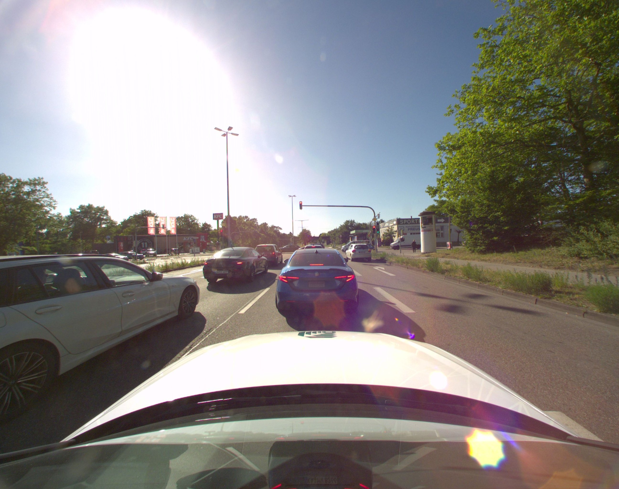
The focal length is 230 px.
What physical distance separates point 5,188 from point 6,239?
4.27m

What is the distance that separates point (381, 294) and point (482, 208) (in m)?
11.7

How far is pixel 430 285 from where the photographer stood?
831 cm

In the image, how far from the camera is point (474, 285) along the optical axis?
7934 millimetres

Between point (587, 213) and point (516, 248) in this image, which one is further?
point (516, 248)

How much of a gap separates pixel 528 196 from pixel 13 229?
37.3 m

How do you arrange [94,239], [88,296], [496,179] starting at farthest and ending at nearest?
[94,239], [496,179], [88,296]

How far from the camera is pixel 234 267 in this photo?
8805mm

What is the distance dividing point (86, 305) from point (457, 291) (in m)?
8.42

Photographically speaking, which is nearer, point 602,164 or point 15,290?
point 15,290

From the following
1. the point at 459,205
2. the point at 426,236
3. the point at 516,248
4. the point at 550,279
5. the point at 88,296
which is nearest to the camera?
the point at 88,296

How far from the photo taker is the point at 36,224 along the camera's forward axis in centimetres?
2238

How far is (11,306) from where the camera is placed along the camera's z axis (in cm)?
216

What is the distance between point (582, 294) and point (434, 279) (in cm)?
506

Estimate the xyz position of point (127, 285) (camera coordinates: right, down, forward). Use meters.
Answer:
(-2.79, 0.62, 3.47)

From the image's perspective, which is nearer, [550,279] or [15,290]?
[15,290]

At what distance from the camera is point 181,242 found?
239 ft

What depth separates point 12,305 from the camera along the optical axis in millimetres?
2177

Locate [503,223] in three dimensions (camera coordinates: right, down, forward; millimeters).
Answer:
(10896, -1101, 13284)

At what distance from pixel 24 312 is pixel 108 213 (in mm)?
103210

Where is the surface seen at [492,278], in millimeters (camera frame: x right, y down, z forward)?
(6158, 1207, 8003)

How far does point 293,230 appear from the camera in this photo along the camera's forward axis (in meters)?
61.7

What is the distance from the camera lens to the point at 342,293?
181 inches
